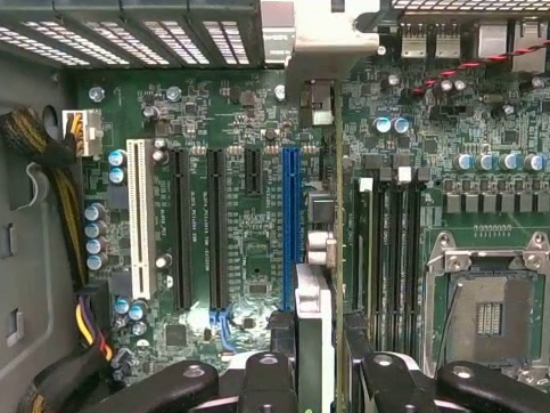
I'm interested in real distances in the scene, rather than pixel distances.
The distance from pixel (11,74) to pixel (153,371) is 0.175 metres.
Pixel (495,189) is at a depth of 0.253 metres.
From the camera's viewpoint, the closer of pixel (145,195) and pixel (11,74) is pixel (11,74).
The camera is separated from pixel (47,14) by 0.142 metres.
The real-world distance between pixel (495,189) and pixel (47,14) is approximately 0.235 metres.
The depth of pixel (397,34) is 0.230 metres.
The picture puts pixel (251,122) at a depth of 0.249 metres.
